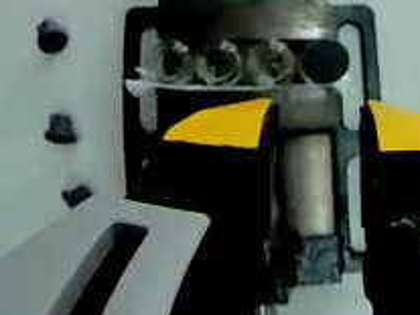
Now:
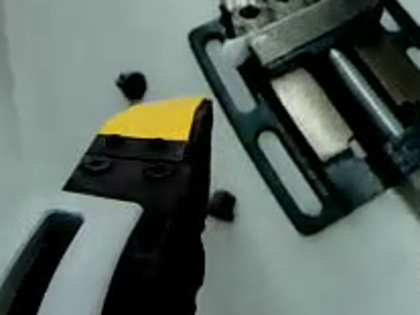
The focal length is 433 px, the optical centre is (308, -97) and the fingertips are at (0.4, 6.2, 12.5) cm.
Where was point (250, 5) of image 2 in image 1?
[177, 51]
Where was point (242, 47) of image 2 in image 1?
[148, 93]
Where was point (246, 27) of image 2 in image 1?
[154, 75]
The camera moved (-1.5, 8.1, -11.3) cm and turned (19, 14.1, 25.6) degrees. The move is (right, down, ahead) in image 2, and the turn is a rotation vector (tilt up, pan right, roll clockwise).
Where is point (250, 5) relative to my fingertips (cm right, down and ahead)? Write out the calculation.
Match in image 1: (177, 51)
Lens distortion: large, but it has little effect on this depth
Without the rotation = (177, 51) rotated by (-19, -14.1, -25.6) degrees = (151, 355)
Disparity in y = 355 - 5 = 350 px
Pixels from centre = 355 - (-97) = 452 px
Depth = (focal length · move down - pixels from centre · move ahead) / disparity = (433 · 8.1 - 452 · (-11.3)) / 350 = (3507.3 - (-5107.6)) / 350 = 8614.9 / 350 = 24.6 cm
Right of the camera = (x - centre x) · depth / focal length = (250 - 308) · 24.6 / 433 = -3.3 cm
Down from the camera = (y - centre y) · depth / focal length = (5 - (-97)) · 24.6 / 433 = 5.8 cm
Offset = (right, down, depth) - fingertips = (-3.3, 5.8, 24.6) - (0.4, 6.2, 12.5) = (-3.7, -0.4, 12.1) cm
Would closing now pinch that exact spot? no
